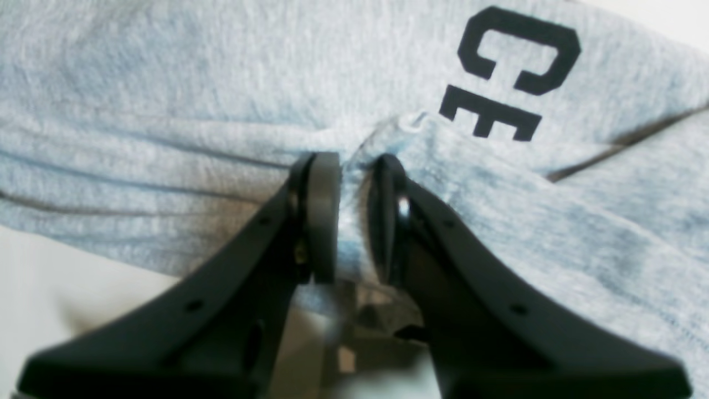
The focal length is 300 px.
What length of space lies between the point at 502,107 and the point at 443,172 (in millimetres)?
37

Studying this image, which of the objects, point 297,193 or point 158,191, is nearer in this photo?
point 297,193

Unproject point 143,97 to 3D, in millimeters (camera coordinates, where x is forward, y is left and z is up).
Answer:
(117, 82, 40)

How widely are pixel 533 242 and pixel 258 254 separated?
94mm

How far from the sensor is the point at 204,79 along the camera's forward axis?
11.5 cm

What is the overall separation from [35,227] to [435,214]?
16.2cm

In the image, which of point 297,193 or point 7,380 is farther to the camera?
point 7,380

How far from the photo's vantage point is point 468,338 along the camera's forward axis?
0.06 metres

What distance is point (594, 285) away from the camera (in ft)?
0.36

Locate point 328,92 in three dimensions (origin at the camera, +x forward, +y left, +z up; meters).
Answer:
(0.115, 0.010, 0.041)

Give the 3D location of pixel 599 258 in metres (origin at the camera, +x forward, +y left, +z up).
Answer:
(0.108, -0.087, -0.021)

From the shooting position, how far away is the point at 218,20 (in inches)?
4.48

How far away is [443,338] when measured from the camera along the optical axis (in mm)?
75

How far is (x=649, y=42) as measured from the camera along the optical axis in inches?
4.25

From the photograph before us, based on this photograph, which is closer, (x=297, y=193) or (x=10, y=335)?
(x=297, y=193)

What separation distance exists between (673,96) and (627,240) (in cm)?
5.6

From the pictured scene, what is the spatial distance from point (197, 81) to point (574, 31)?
0.14 meters

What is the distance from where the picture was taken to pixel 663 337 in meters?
0.11

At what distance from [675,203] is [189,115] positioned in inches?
7.00

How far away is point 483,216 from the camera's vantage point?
0.358 feet

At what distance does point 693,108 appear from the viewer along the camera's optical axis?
107mm
